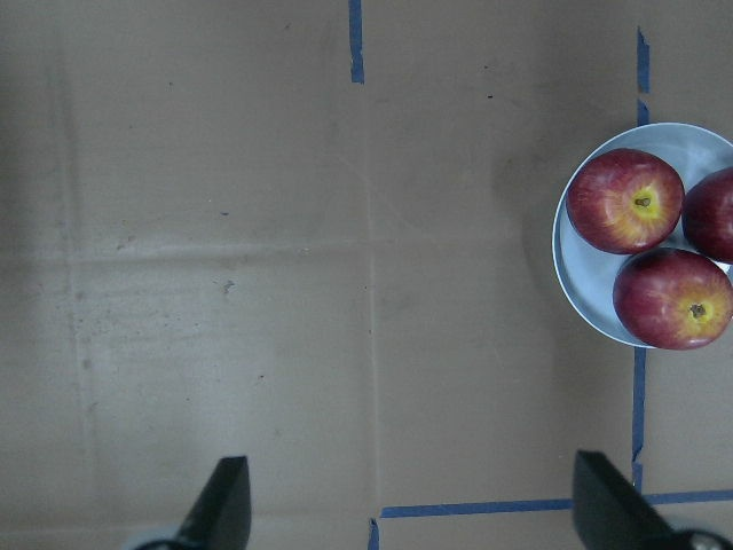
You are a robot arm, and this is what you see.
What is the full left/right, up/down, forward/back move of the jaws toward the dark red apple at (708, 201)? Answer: Measured from the fingertips in the gripper frame, the dark red apple at (708, 201) lies 242 millimetres right, 91 millimetres up and 245 millimetres forward.
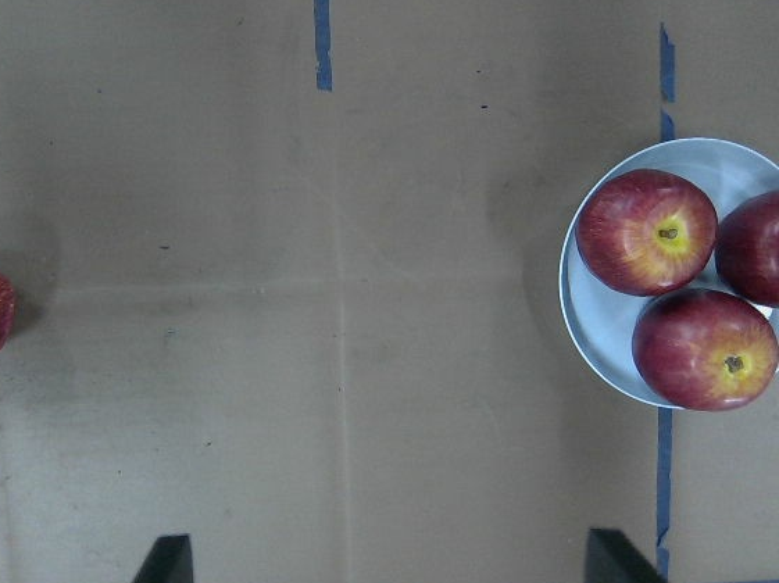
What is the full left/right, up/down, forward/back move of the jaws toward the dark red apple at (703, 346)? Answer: Measured from the fingertips in the gripper frame, the dark red apple at (703, 346) lies 208 millimetres right, 18 millimetres up and 229 millimetres forward.
